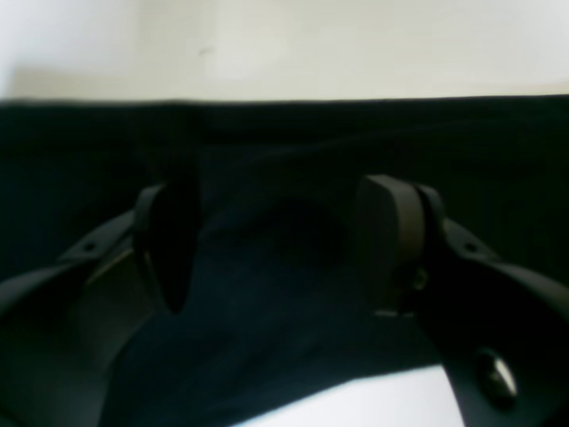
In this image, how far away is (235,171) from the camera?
125 mm

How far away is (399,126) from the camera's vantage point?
13.9 cm

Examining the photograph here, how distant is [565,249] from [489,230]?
42 millimetres

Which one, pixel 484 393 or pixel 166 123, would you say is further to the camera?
pixel 166 123

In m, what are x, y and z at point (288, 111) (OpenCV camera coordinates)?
(0.002, -0.042, 0.133)

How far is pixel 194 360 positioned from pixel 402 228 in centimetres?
9.6

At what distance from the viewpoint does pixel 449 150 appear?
0.142 metres

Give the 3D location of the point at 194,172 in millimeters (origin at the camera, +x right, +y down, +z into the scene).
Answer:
(-34, -16, 123)

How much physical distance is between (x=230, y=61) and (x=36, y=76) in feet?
0.254

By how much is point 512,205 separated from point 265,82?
12.8cm

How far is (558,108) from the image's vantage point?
0.508 ft

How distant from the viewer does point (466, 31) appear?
15.7cm

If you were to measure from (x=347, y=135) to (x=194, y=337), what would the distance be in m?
0.102

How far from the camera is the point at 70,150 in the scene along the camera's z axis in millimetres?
119

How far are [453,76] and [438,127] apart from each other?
1.40 inches

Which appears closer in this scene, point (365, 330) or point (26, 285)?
point (26, 285)

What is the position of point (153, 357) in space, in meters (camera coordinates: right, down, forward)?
(-0.051, 0.056, 0.124)

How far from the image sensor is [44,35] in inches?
5.08

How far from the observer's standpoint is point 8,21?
0.127 metres

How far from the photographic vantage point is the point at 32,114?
123 mm

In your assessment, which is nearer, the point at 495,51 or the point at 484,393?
the point at 484,393
